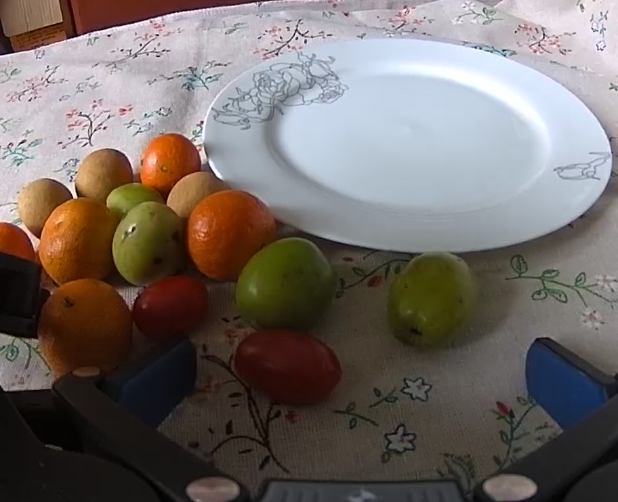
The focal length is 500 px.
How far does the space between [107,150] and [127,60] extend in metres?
0.173

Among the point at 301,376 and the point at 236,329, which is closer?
the point at 301,376

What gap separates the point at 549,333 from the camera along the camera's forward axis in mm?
158

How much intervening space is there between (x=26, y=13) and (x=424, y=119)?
1.641 ft

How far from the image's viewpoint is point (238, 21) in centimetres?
37.5

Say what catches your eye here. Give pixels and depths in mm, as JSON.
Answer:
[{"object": "red fruit", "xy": [288, 366], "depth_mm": 140}, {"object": "white plate", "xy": [503, 216], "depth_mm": 187}]

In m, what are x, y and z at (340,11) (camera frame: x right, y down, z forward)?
(0.023, -0.202, 0.392)

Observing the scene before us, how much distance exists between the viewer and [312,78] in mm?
291

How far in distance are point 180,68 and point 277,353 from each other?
0.262 m

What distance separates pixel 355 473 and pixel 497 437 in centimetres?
4.3

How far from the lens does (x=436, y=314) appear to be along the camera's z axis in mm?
146

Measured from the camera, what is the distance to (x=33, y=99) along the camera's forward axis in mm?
325

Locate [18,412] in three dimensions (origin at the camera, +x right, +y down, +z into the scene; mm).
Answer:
(-49, 28, 72)

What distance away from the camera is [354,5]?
392 mm

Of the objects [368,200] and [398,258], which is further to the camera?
[368,200]

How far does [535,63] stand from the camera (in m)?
0.304

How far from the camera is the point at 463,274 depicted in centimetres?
15.3

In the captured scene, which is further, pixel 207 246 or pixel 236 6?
pixel 236 6
